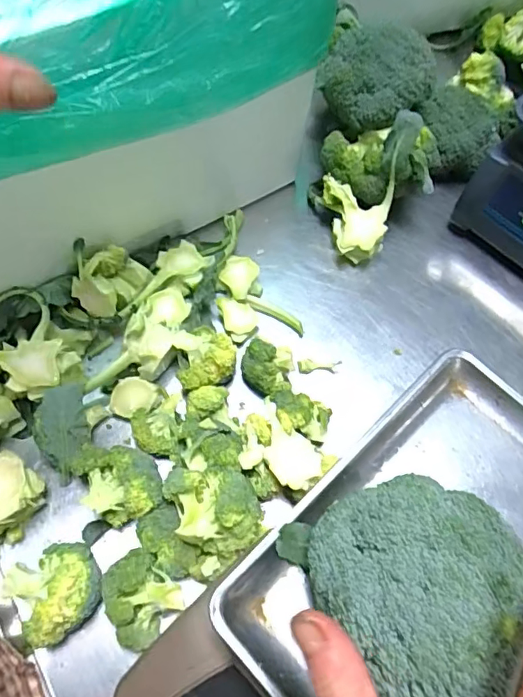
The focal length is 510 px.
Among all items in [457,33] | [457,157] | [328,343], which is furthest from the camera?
[457,33]

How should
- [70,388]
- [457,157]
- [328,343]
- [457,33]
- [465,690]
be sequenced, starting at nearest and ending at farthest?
[465,690]
[70,388]
[328,343]
[457,157]
[457,33]

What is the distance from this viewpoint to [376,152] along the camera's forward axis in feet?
1.722

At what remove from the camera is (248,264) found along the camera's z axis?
1.728 feet

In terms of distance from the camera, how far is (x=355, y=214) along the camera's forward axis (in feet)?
1.727

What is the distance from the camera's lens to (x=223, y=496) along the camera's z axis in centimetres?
35.7

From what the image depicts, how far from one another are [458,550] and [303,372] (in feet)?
0.883

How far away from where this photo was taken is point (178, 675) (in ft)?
1.082

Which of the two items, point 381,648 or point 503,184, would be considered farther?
point 503,184

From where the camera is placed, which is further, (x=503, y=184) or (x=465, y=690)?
(x=503, y=184)

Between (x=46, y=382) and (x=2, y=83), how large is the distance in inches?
11.32

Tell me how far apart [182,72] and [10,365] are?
0.267m

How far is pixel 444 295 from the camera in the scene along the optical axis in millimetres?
544

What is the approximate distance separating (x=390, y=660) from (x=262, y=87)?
16.00 inches

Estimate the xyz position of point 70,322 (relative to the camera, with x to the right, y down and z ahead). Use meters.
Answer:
(-0.175, -0.024, 0.473)

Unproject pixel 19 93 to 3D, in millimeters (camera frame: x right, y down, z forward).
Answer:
(-92, -97, 195)

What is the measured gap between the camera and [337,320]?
521 millimetres

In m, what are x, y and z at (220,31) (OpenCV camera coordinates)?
(-0.028, -0.219, 0.352)

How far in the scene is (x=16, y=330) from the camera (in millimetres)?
467

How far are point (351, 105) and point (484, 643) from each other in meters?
0.482

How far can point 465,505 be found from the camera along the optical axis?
265mm

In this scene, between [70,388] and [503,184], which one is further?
[503,184]

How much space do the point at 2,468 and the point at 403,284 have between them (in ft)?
1.349
